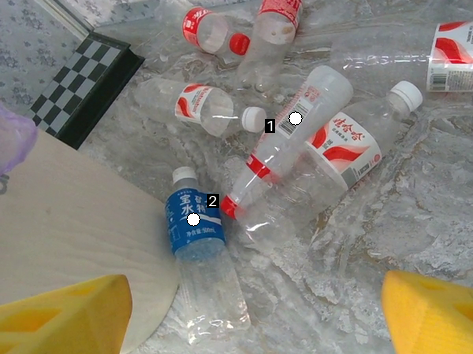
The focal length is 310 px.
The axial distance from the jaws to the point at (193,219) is 21.4 centimetres.
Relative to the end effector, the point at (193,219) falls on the left.
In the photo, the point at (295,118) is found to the right of the gripper.
